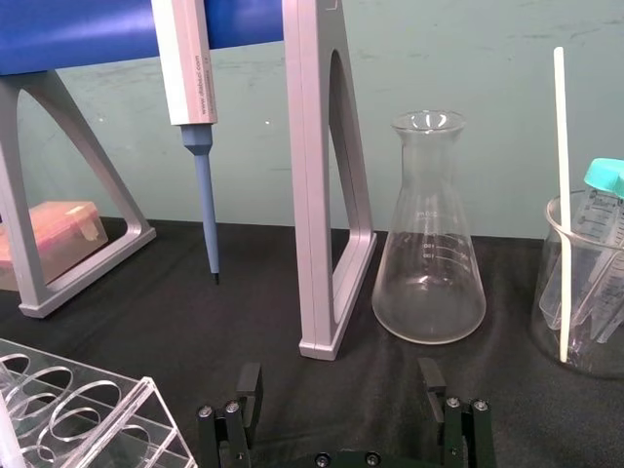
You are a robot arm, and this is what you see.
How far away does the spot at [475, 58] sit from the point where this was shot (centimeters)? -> Roughly 51.8 centimeters
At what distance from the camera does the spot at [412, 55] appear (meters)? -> Roughly 0.541 meters
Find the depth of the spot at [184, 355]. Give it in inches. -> Roughly 11.7 inches
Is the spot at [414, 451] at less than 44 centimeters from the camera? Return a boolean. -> True
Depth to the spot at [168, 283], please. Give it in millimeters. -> Roughly 390 millimeters
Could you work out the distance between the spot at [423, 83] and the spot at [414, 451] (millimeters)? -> Roughly 499 millimeters
